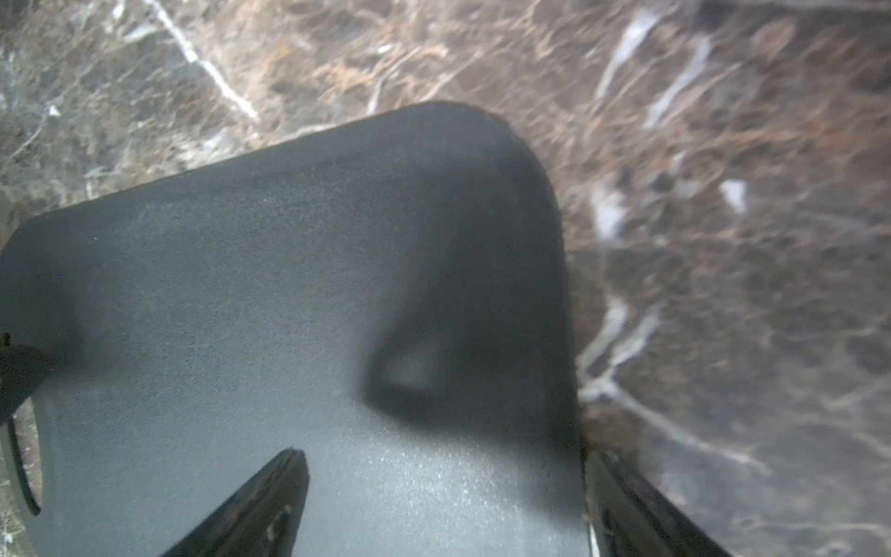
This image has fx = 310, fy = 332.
Gripper-to-board at (x=242, y=288) alignment offset, please. No need to be exact. -> left by 8 centimeters and up by 3 centimeters
Looking down the gripper's axis, how far ahead of the tips is the board at (x=242, y=288)? No need to be exact. -> 4 centimeters
